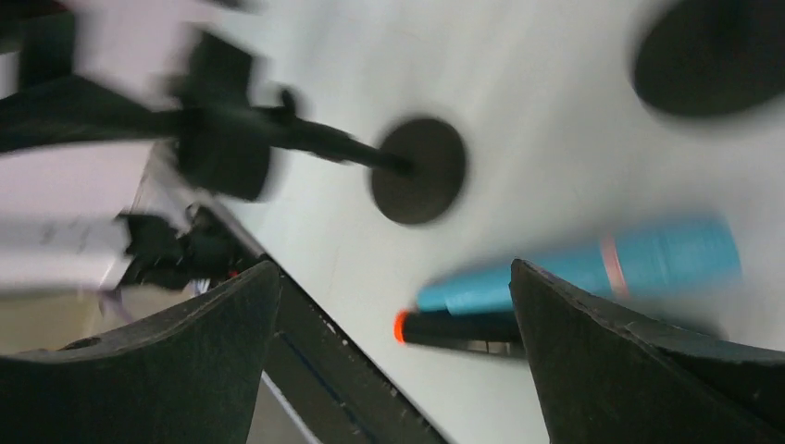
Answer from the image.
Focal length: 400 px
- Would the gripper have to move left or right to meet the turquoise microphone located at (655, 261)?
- Right.
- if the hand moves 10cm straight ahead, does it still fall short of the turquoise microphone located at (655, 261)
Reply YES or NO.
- NO.
